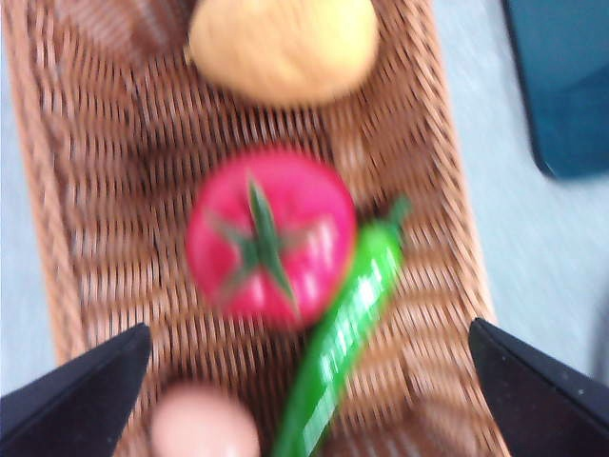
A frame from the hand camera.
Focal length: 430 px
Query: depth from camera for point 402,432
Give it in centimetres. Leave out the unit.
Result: 24.3
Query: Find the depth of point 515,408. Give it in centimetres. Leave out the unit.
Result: 9.9
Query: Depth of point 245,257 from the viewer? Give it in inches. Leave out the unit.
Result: 7.3
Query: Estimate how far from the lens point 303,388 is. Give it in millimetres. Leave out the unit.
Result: 227
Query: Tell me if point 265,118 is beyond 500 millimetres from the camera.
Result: No
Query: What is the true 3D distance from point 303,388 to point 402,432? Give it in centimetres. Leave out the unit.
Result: 6.5
